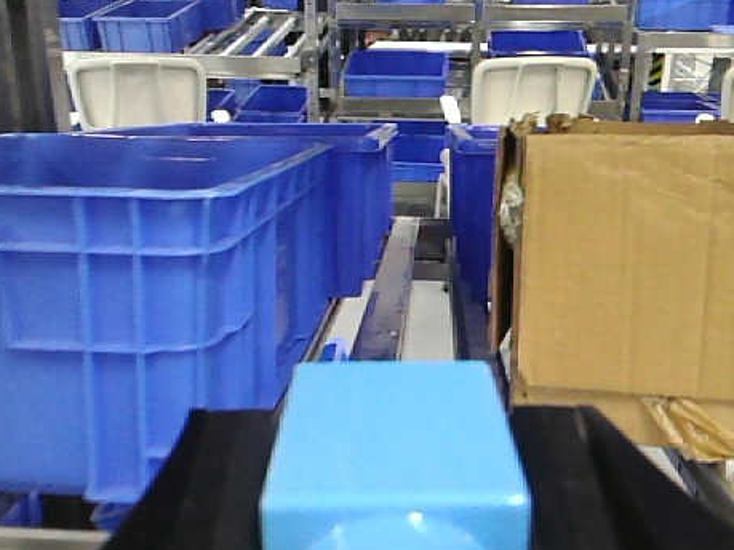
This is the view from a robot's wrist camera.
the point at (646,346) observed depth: 47.3 cm.
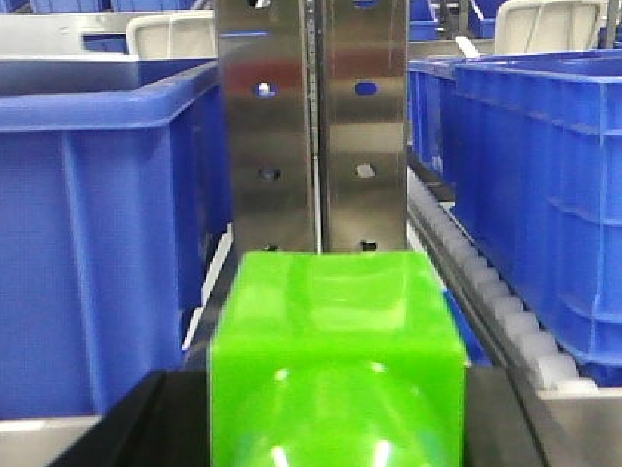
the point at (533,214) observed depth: 47.0 cm.
